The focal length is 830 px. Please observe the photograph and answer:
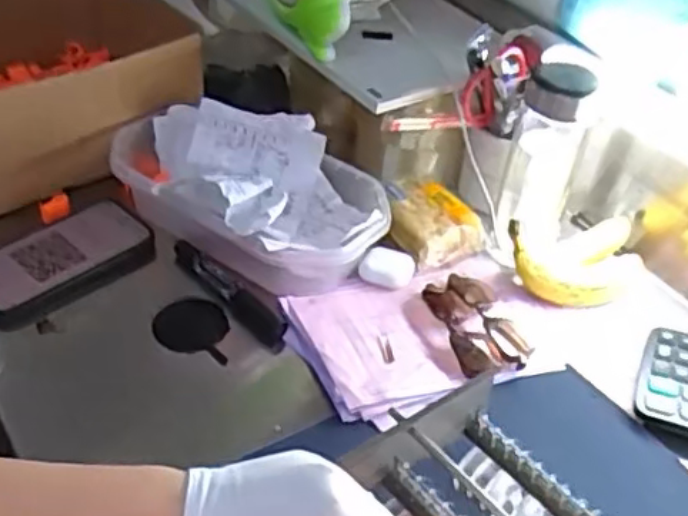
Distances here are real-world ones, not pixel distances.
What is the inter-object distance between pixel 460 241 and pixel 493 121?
14.3 cm

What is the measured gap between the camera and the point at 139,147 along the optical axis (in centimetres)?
83.8

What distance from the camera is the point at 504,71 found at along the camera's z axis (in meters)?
0.791

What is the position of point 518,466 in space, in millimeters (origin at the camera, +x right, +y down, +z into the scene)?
(117, 140, 546)

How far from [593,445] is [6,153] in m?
0.572

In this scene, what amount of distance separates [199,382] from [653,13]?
0.805 metres

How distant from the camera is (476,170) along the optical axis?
84.3 centimetres

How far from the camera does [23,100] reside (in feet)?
2.451

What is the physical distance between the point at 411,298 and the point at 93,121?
350 mm

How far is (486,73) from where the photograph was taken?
0.787 meters

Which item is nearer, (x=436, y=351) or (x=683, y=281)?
(x=436, y=351)

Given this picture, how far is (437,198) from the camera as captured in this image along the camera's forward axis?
0.837 m

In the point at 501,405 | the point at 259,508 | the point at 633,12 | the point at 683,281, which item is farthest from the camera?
the point at 683,281

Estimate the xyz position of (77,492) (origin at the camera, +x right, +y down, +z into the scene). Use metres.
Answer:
(-0.131, 0.116, 0.404)

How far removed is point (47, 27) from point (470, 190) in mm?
501

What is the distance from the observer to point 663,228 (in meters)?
0.831

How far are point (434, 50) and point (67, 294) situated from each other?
438 millimetres

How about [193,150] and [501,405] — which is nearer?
[501,405]

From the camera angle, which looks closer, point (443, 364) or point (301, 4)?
point (443, 364)

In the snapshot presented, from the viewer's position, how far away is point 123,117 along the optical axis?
81.7cm

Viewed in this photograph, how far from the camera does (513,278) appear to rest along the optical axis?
0.809 metres

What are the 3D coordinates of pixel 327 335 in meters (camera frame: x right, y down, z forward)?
(-0.014, 0.065, 0.691)

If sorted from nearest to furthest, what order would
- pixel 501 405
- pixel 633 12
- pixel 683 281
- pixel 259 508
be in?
pixel 259 508
pixel 501 405
pixel 633 12
pixel 683 281
